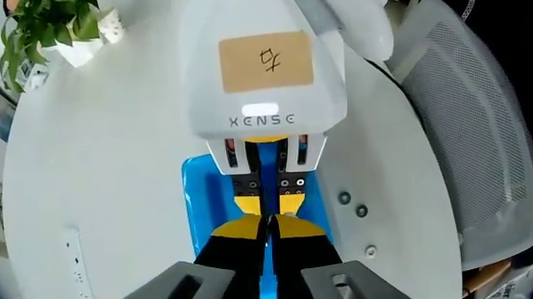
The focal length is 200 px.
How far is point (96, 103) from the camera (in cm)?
28.2
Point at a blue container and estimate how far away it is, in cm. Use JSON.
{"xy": [208, 189], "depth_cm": 21.4}
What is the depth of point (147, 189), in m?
0.22
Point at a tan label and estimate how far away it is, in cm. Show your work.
Pixel: (272, 60)
Edges: (222, 66), (311, 56)
Size in pixels = √((311 - 222)² + (66 - 56)²) = 90 px
True size ≈ 2.5 cm
Depth = focal length × true size / size in pixels = 200 × 2.5 / 90 = 5.6 cm
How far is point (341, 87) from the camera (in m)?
0.06
